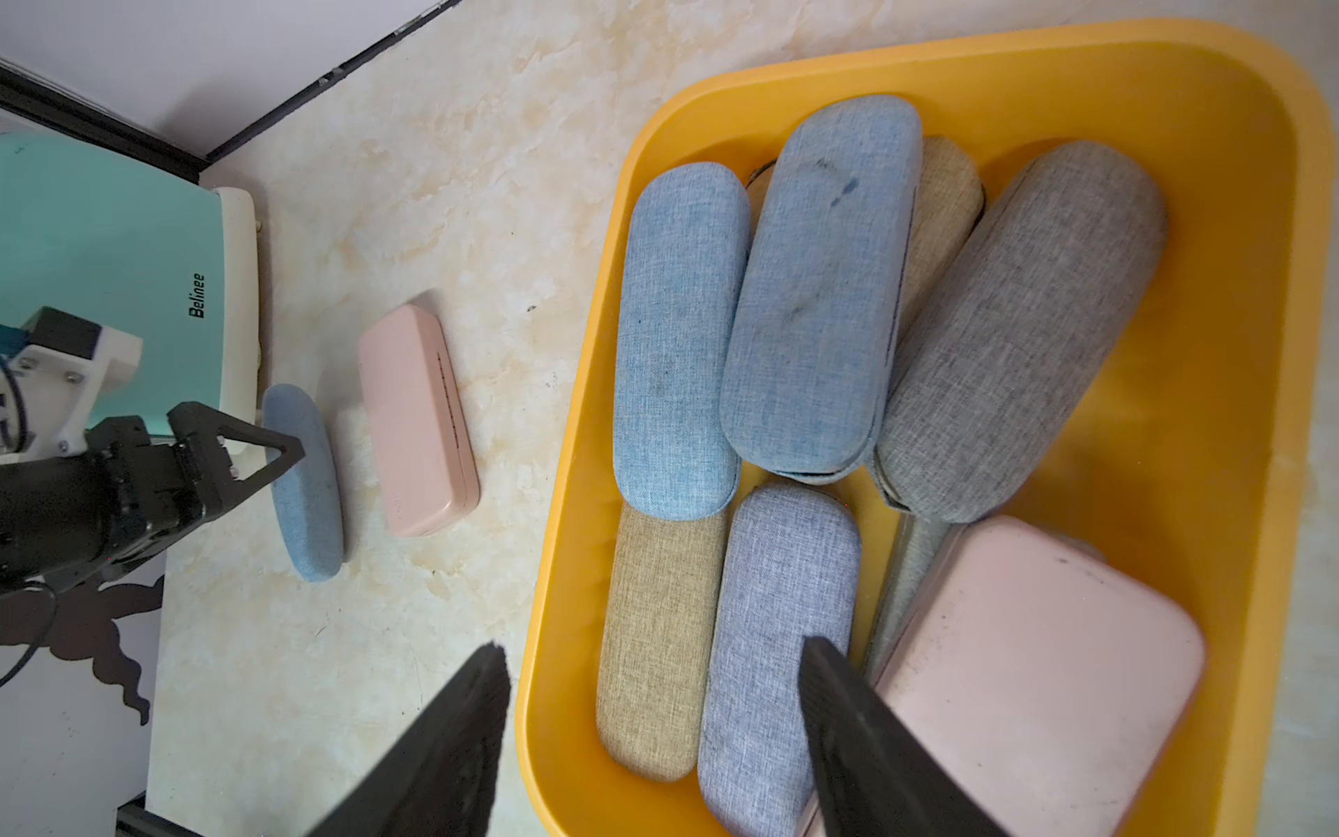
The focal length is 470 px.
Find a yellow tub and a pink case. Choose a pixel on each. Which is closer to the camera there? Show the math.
Yellow tub: pixel (1174, 469), depth ~ 17.3 cm
Pink case: pixel (415, 420), depth ~ 35.4 cm
Depths: 17.3 < 35.4
Closer to the camera: yellow tub
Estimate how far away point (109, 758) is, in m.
0.519
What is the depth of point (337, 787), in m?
0.383
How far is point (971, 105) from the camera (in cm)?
20.7
